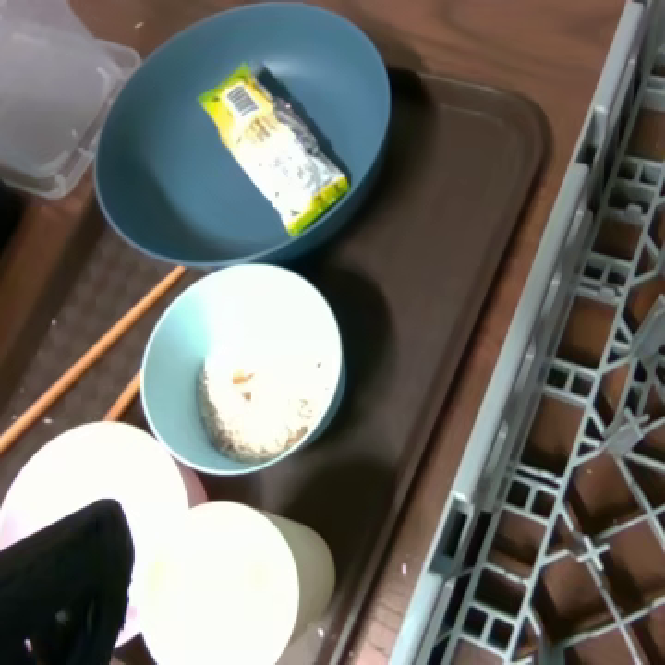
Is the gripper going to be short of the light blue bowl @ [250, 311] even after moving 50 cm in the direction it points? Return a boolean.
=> False
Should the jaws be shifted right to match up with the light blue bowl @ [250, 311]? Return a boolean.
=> False
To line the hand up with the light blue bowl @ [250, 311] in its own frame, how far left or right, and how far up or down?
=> Left by 10.2 cm / down by 7.0 cm
